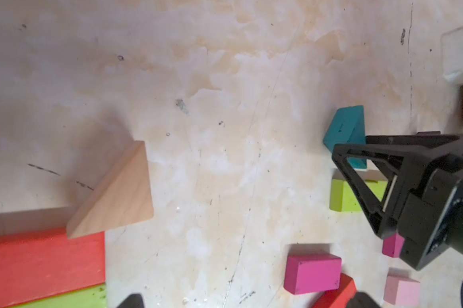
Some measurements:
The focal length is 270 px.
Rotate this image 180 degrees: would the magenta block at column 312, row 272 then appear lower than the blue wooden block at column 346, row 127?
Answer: no
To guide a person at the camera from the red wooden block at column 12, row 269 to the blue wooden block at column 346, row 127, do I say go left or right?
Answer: right
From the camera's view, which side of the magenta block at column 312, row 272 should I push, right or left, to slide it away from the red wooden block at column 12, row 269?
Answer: left
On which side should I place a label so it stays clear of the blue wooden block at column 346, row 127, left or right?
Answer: left
